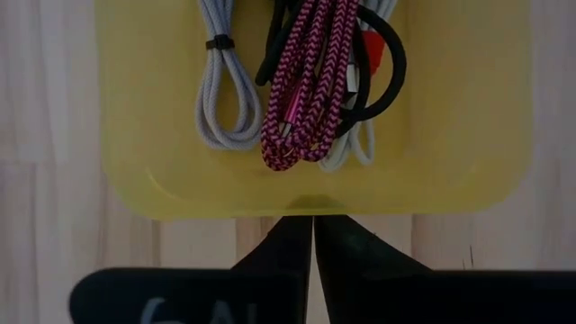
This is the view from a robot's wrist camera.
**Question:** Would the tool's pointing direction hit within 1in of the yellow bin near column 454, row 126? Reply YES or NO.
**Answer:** NO

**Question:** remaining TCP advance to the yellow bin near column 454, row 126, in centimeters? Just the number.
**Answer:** 5.2

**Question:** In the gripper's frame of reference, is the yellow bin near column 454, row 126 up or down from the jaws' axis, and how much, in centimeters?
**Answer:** up by 2.3

